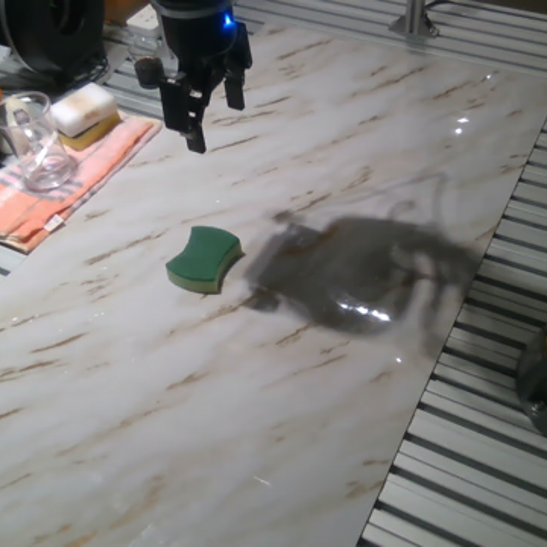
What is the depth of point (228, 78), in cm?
83.4
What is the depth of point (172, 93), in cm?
72.9
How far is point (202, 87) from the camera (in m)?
0.758
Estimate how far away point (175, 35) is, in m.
0.715
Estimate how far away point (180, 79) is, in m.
0.722
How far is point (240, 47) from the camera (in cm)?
81.3
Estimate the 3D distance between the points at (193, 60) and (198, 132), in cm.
8.4
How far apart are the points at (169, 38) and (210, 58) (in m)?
0.051
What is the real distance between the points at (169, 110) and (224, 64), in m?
0.084
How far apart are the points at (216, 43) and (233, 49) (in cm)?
10.3
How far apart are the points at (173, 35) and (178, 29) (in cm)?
1.2
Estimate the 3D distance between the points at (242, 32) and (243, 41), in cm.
1.2
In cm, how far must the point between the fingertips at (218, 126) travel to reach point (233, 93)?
4.7
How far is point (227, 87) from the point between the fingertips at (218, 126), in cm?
5.1
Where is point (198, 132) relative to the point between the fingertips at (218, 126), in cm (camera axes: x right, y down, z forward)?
-1.5, 1.8, -5.2
